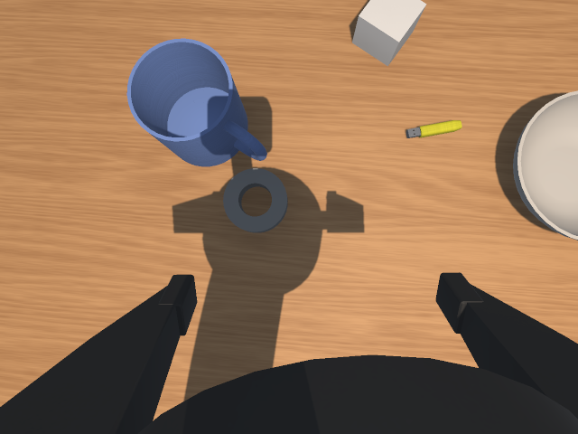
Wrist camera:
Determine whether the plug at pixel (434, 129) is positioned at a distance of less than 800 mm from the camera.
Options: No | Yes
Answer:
Yes
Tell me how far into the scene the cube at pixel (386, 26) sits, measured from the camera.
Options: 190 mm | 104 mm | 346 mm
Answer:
346 mm
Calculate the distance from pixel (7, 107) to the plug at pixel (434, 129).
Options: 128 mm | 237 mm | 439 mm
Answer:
439 mm
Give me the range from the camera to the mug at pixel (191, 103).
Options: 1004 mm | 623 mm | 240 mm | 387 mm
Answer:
387 mm
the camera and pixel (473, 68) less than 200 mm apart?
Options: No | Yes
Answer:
No
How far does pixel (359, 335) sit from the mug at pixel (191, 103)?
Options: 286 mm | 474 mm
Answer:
286 mm
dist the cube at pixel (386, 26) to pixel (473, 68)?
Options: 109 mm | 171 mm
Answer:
109 mm
